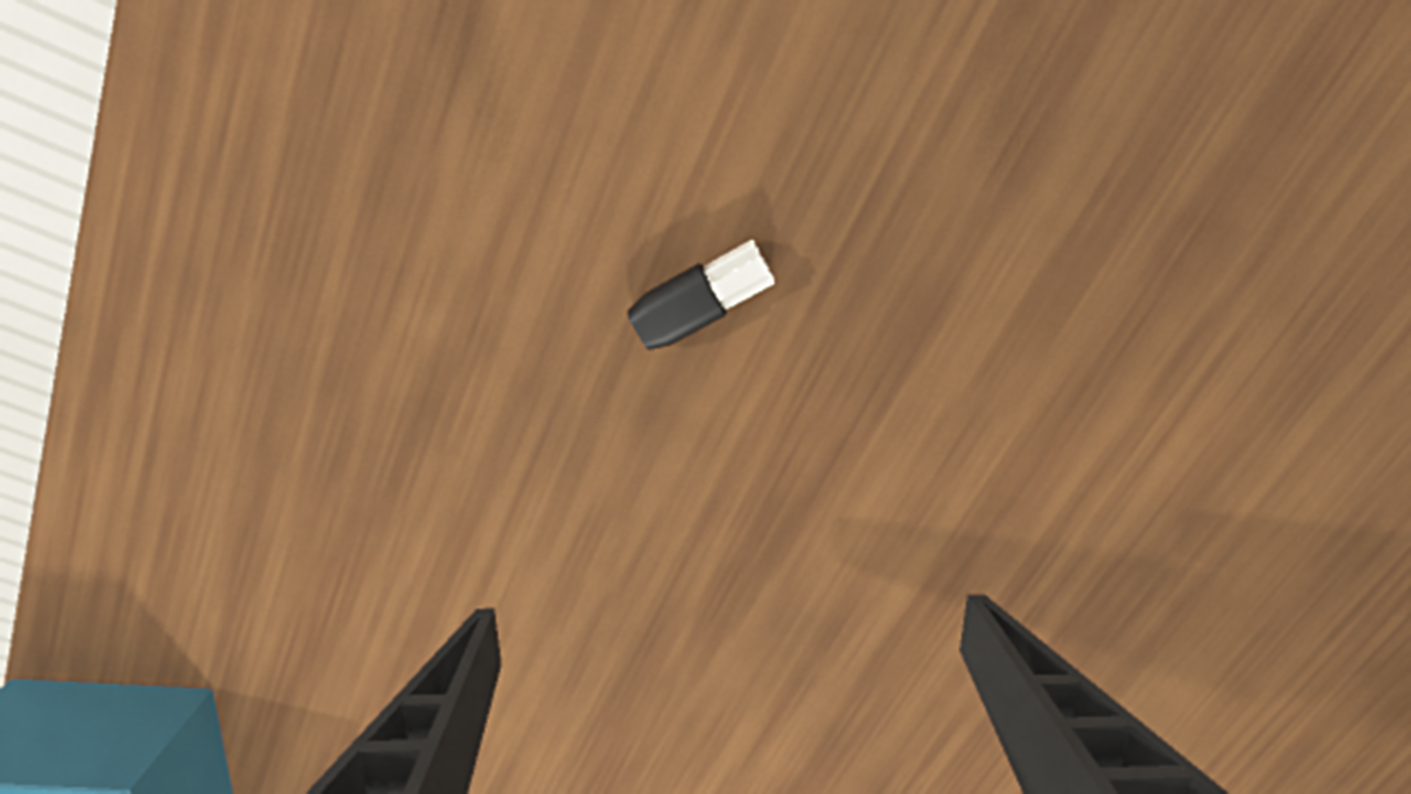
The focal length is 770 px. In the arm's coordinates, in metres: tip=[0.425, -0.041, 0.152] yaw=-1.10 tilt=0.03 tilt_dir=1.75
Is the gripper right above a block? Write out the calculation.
Block: at (109, 739)
Going straight down, the gripper lands at: (722, 478)
Offset right in the image ≈ -0.190 m
Offset up in the image ≈ -0.075 m
Image right, in the arm's axes = (cos(yaw), sin(yaw)) = (cos(-1.10), sin(-1.10)) = (0.454, -0.891)
Image up, in the arm's axes = (-sin(yaw), cos(yaw)) = (0.891, 0.454)
Move = offset right * image right + offset up * image up = -0.190 * (0.454, -0.891) + (-0.075) * (0.891, 0.454) = (-0.153, 0.135) m
Target = tip + move = (0.425, -0.041) + (-0.153, 0.135) = (0.272, 0.094) m
Length of the move = sqrt((-0.153)^2 + 0.135^2) = 0.204 m
Lined up (within 0.02 m)? 0.204 >= 0.02, so no
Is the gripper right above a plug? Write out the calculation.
Plug: at (697, 296)
Going straight down, the gripper lands at: (722, 478)
Offset right in the image ≈ -0.006 m
Offset up in the image ≈ 0.059 m
Image right, in the arm's axes = (cos(yaw), sin(yaw)) = (cos(-1.10), sin(-1.10)) = (0.454, -0.891)
Image up, in the arm's axes = (-sin(yaw), cos(yaw)) = (0.891, 0.454)
Move = offset right * image right + offset up * image up = -0.006 * (0.454, -0.891) + 0.059 * (0.891, 0.454) = (0.050, 0.032) m
Target = tip + move = (0.425, -0.041) + (0.050, 0.032) = (0.475, -0.009) m
Length of the move = sqrt(0.050^2 + 0.032^2) = 0.059 m
Lined up (within 0.02 m)? 0.059 >= 0.02, so no
